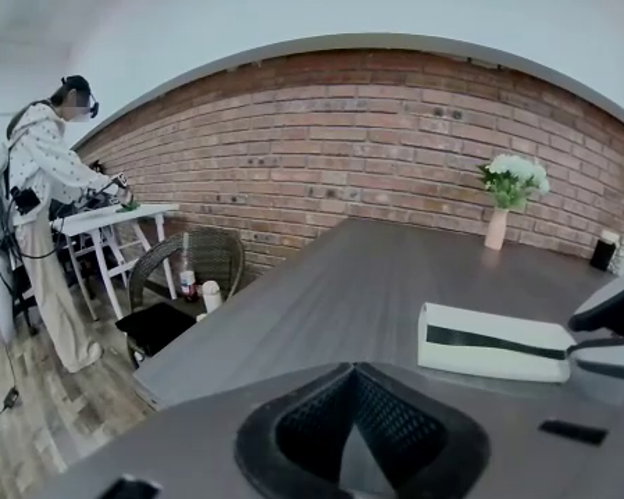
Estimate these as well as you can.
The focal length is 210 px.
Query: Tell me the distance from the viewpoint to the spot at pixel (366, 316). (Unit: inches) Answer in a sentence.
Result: From the lens, the spot at pixel (366, 316) is about 9.4 inches away.
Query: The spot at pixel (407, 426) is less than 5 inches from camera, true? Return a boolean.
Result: True
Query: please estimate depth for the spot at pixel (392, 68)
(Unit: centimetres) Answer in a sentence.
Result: The spot at pixel (392, 68) has a depth from the camera of 60.8 centimetres.
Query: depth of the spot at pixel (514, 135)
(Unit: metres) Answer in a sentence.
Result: The spot at pixel (514, 135) is at a depth of 0.498 metres.
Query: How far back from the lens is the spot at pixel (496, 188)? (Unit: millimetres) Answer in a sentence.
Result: Relative to the camera, the spot at pixel (496, 188) sits at a depth of 443 millimetres.
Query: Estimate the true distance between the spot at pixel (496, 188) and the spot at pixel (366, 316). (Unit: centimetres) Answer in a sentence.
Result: From the spot at pixel (496, 188) to the spot at pixel (366, 316) it is 56.0 centimetres.
